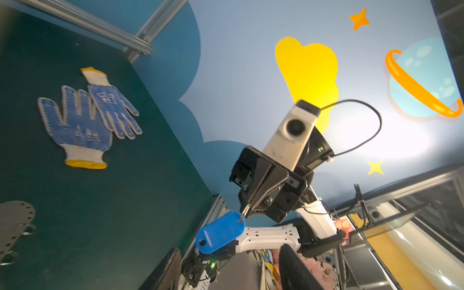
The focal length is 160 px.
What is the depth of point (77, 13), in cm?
43.1
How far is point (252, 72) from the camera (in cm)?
64.1
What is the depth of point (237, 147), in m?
0.748
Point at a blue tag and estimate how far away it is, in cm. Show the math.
Position in the image: (224, 230)
Edge pixels: (196, 246), (238, 221)
Apparent size = √((238 - 196)² + (246 - 221)²) = 49 px
Actual size ≈ 4.7 cm
Depth = focal length · actual size / apparent size = 160 · 4.7 / 49 = 15.3 cm
